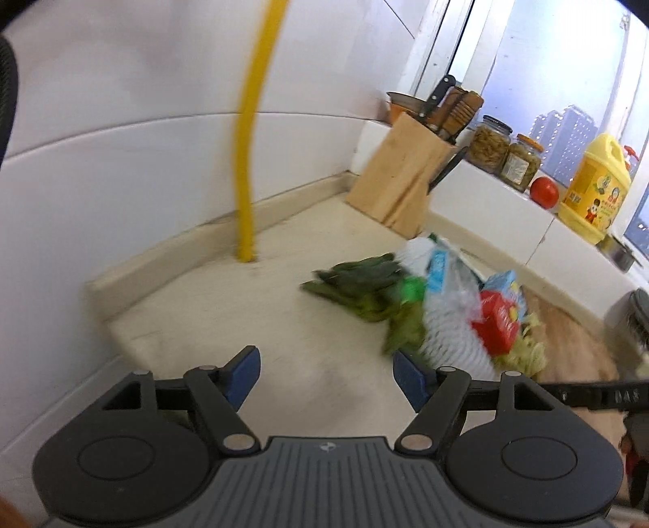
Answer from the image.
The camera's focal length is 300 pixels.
**At what distance from the camera does the surface at (x=523, y=208) appear?**
Approximately 52.3 centimetres

**Looking at this photo, what's the depth of the surface at (x=376, y=270)?**
Approximately 29.0 centimetres

**For the surface at (x=305, y=89) and the surface at (x=128, y=166), how much farther from the camera is the first?**
Approximately 15.5 centimetres

**How far into the scene is the surface at (x=369, y=247), counting from the camera?**
Approximately 48.5 centimetres

